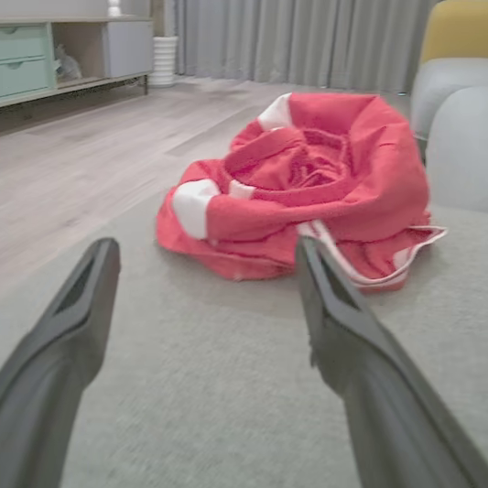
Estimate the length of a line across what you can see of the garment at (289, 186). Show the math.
Physical size ≈ 19.0 cm
Endpoints: (181, 177), (428, 198)
Apparent size = √((428 - 181)² + (198 - 177)²) = 248 px
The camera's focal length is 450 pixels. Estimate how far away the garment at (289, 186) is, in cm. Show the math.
Depth = focal length × physical size / apparent size = 450 × 19.0 / 248 = 34.5 cm
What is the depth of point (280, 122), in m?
0.427
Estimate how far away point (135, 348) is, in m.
0.267
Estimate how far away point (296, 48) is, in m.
3.590
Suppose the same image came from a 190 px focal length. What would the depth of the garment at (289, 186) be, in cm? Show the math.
Depth = focal length × physical size / apparent size = 190 × 19.0 / 248 = 14.6 cm
